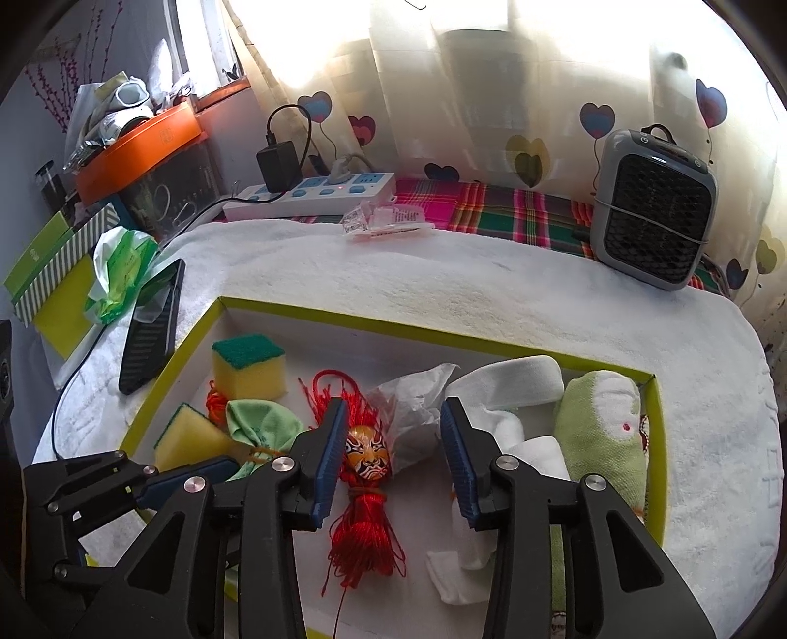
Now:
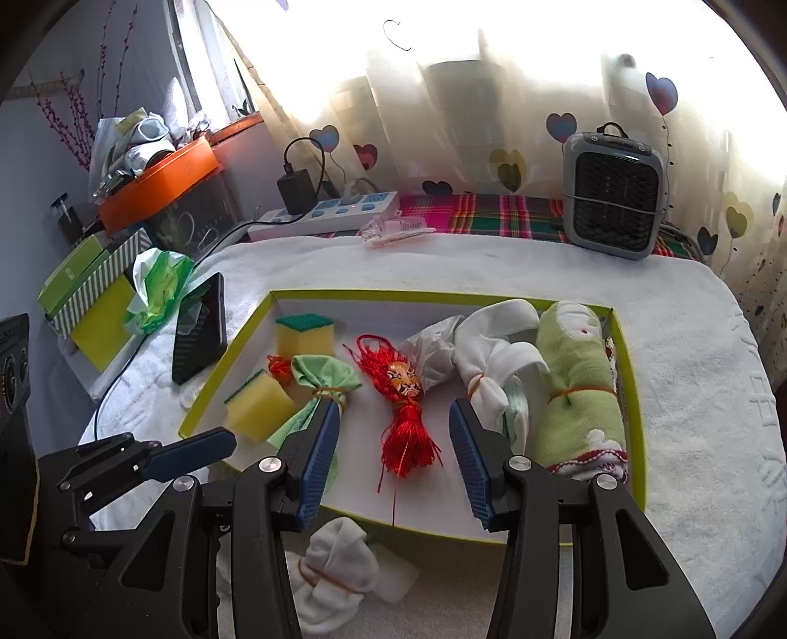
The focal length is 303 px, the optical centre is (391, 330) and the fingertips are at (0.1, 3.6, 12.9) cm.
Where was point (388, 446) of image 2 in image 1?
[338, 543]
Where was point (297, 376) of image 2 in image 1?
[231, 428]
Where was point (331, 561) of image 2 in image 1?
out of view
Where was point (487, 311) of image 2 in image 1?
[494, 371]
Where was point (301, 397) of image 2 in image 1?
[239, 453]
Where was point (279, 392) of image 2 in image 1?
[213, 443]
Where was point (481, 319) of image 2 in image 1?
[485, 383]
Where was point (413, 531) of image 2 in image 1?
out of view
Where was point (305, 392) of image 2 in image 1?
[241, 449]
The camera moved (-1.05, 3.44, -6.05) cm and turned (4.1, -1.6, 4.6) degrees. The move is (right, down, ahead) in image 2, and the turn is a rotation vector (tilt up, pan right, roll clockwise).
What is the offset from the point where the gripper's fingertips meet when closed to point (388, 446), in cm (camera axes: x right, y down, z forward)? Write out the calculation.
In image 1: (338, 543)
Lens distortion: too large to triangulate
Estimated depth ≈ 15.3 cm
Right of the camera ≈ -0.1 cm
Down from the camera ≈ 6.2 cm
Offset = (right, down, depth) - fingertips = (-0.1, 6.2, 15.3) - (0.1, 3.6, 12.9) = (-0.2, 2.6, 2.4) cm
Would closing now pinch that exact spot? no
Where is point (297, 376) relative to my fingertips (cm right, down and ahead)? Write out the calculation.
In image 1: (231, 428)
Lens distortion: too large to triangulate
Estimated depth ≈ 18.9 cm
Right of the camera ≈ -6.1 cm
Down from the camera ≈ 3.0 cm
Offset = (right, down, depth) - fingertips = (-6.1, 3.0, 18.9) - (0.1, 3.6, 12.9) = (-6.2, -0.6, 6.0) cm
Would closing now pinch that exact spot? no
